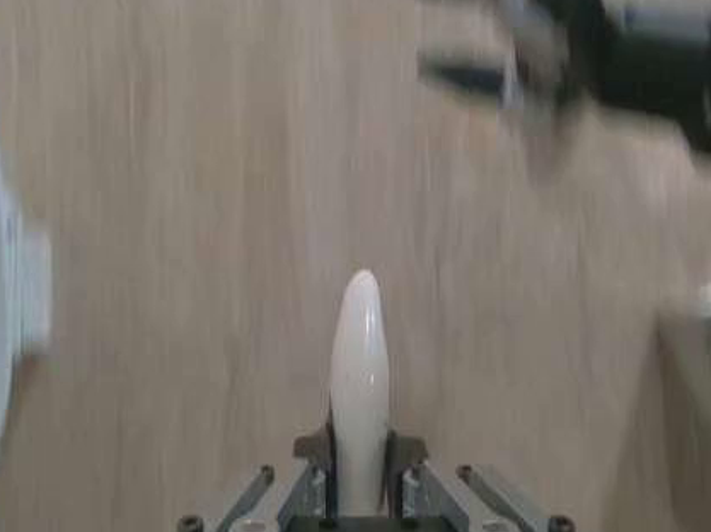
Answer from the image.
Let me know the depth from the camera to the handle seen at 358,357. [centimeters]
About 18.8 cm
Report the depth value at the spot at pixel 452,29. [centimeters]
About 48.1 cm
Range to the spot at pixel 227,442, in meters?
About 0.495 m
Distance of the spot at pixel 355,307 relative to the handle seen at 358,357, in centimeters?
About 1.6 cm
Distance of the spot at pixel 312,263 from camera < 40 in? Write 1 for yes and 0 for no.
1
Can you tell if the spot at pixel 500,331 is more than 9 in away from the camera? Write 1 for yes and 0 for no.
1
